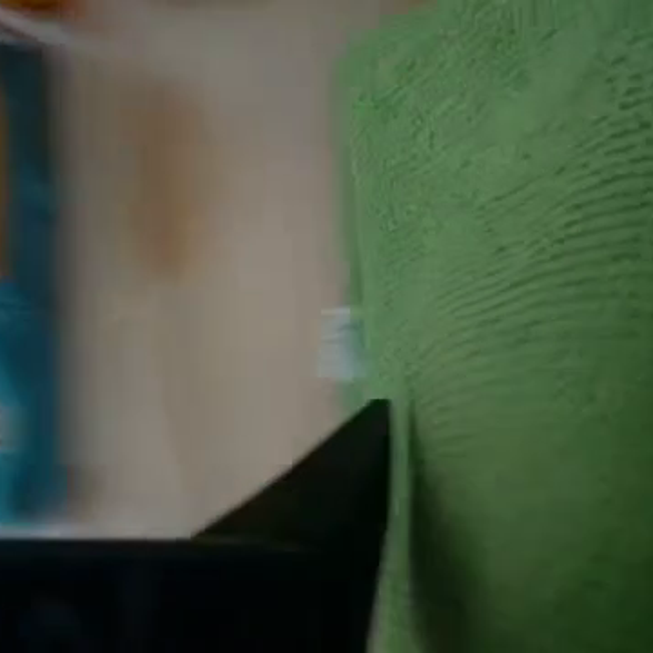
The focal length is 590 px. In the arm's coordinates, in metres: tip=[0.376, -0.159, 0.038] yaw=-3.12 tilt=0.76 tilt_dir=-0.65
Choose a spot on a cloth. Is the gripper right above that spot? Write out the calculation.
Cloth: pixel (572, 272)
Spot straight below the gripper: (467, 433)
Offset right in the picture: about 0.029 m
Offset up in the picture: about 0.024 m
Picture right, in the arm's axes = (cos(yaw), sin(yaw)) = (cos(-3.12), sin(-3.12)) = (-1.000, -0.022)
Picture up, in the arm's axes = (-sin(yaw), cos(yaw)) = (0.022, -1.000)
Move = offset right * picture right + offset up * picture up = 0.029 * (-1.000, -0.022) + 0.024 * (0.022, -1.000) = (-0.028, -0.025) m
Goal = tip + move = (0.376, -0.159) + (-0.028, -0.025) = (0.348, -0.184) m
Length of the move = sqrt((-0.028)^2 + (-0.025)^2) = 0.038 m
Lined up (within 0.02 m)? 0.038 >= 0.02, so no
